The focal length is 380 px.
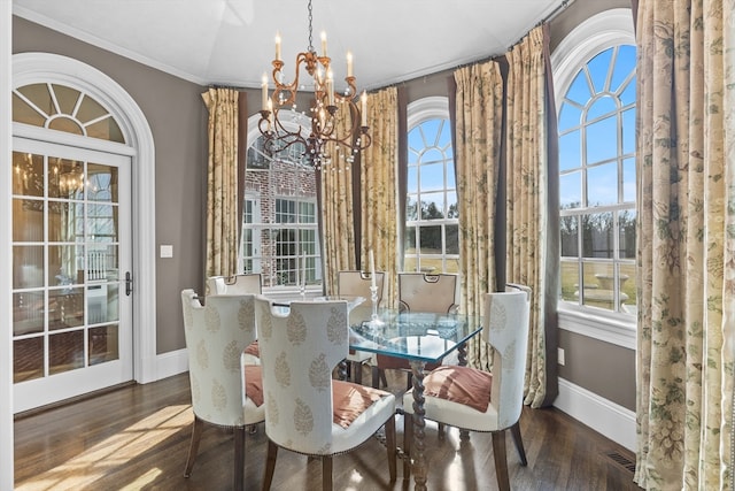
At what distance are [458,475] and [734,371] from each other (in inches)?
54.8

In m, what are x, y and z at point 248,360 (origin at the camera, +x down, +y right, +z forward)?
(0.83, -0.85, 2.72)

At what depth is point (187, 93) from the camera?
4000 mm

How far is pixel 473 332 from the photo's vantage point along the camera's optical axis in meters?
2.22

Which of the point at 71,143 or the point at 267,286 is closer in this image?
the point at 71,143

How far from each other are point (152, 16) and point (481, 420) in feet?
13.2

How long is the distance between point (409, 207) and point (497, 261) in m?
1.26

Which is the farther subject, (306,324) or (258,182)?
(258,182)

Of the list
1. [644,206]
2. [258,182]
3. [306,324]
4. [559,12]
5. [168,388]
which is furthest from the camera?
[258,182]

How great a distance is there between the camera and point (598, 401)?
2588 millimetres

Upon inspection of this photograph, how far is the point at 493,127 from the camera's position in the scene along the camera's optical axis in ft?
11.1

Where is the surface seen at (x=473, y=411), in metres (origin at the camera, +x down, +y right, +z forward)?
(0.83, 0.53, 1.90)

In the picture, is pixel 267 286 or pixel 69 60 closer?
pixel 69 60

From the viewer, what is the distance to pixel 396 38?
3.71m

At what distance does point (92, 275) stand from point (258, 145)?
2193 mm

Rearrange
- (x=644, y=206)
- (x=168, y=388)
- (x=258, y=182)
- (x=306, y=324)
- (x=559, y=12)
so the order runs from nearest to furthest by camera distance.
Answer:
(x=306, y=324) < (x=644, y=206) < (x=559, y=12) < (x=168, y=388) < (x=258, y=182)

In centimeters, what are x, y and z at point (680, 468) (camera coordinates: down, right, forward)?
(105, 148, 179)

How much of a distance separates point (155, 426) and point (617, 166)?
374cm

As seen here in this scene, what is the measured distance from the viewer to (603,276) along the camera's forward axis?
8.91 ft

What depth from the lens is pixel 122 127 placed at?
3.57m

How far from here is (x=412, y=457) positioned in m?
1.89

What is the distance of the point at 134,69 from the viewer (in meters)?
3.59

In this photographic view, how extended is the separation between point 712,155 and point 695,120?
238 millimetres
